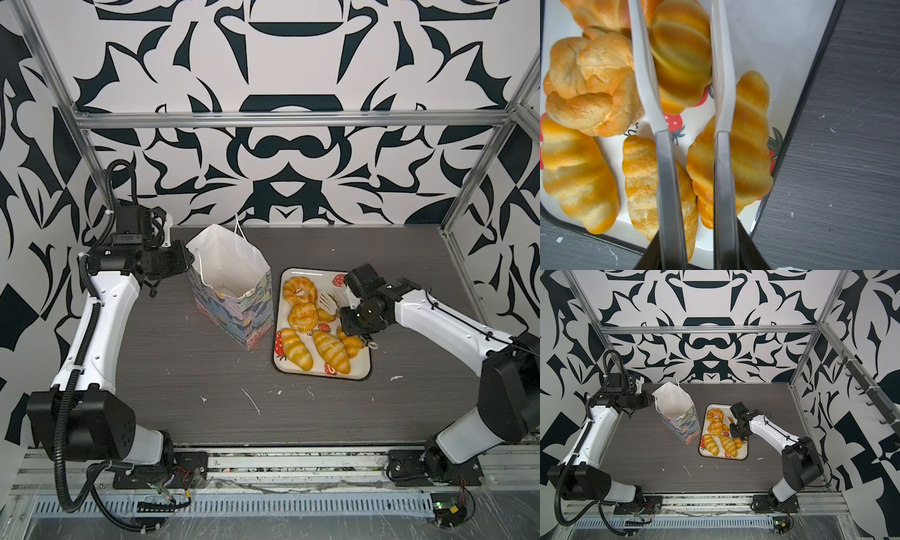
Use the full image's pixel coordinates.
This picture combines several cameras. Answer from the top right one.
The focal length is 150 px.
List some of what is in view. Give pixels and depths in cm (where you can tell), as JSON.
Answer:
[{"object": "ridged croissant", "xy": [680, 58]}, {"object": "long croissant", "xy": [744, 150], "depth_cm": 12.4}, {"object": "split round bun", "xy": [589, 84], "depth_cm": 11.5}]

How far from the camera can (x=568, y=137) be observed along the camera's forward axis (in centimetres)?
13.5

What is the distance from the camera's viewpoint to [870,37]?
0.517 feet

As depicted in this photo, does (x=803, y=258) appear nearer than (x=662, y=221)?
No

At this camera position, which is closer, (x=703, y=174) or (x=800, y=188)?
(x=703, y=174)

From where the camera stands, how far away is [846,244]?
0.194m

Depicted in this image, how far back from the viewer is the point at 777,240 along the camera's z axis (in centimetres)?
19.2

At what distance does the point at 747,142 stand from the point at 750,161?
0.047 ft

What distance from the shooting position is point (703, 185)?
0.429ft

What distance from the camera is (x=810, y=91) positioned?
16.0 cm

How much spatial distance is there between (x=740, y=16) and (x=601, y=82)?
0.455ft

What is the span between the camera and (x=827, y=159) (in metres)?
0.176

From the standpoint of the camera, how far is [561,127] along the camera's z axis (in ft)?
0.438

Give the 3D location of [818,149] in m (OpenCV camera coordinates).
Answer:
(0.104, 0.014, 0.174)

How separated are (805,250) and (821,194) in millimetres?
69

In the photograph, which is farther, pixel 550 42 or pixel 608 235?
pixel 608 235

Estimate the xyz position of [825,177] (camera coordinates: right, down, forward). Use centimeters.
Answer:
(11.5, 4.4, 18.0)

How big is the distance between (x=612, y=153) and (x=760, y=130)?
16.5cm
